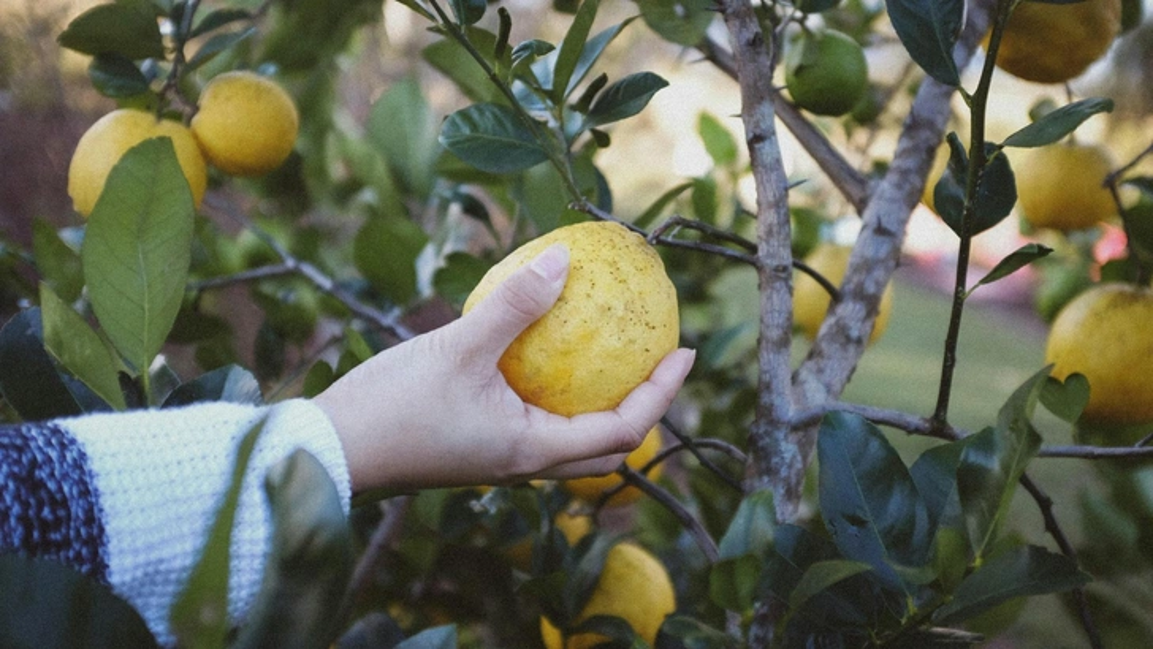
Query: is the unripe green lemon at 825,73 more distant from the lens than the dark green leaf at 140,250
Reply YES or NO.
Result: YES
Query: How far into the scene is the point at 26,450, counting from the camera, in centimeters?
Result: 45.9 centimeters
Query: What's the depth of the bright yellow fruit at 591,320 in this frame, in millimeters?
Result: 534 millimeters
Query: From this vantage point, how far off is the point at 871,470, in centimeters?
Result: 51.4 centimeters
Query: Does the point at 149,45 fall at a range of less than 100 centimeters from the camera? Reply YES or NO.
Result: YES
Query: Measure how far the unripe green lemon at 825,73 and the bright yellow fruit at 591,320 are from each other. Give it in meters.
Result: 0.229 meters
